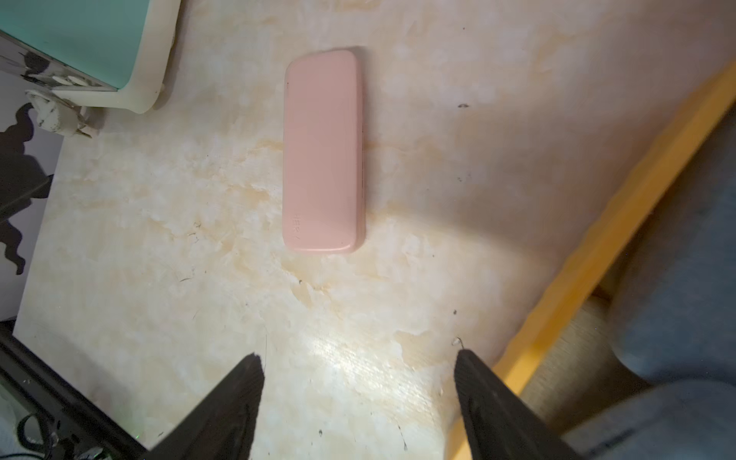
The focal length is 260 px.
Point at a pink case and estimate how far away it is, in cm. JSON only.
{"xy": [323, 151], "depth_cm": 21.7}
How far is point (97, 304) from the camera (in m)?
0.33
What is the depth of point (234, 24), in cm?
29.9
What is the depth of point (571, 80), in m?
0.20
